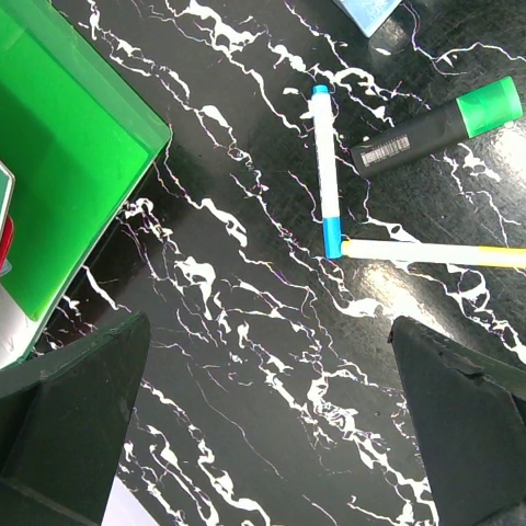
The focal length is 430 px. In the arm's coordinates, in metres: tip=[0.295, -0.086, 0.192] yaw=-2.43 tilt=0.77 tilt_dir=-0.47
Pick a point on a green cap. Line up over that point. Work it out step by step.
Green cap: at (492, 104)
Spot straight below the gripper: (355, 257)
Gap right in the picture ≈ 0.082 m
Gap up in the picture ≈ 0.101 m
Picture right, in the arm's axes = (cos(yaw), sin(yaw)) = (cos(-2.43), sin(-2.43)) = (-0.757, -0.653)
Picture up, in the arm's axes = (-sin(yaw), cos(yaw)) = (0.653, -0.757)
Move = gap right × picture right + gap up × picture up = 0.082 × (-0.757, -0.653) + 0.101 × (0.653, -0.757) = (0.004, -0.130) m
Target = tip + move = (0.295, -0.086) + (0.004, -0.130) = (0.299, -0.216) m
Distance to move = √(0.004² + (-0.130)²) = 0.130 m
Lined up before moving (within 0.02 m)? 0.130 ≥ 0.02, so no
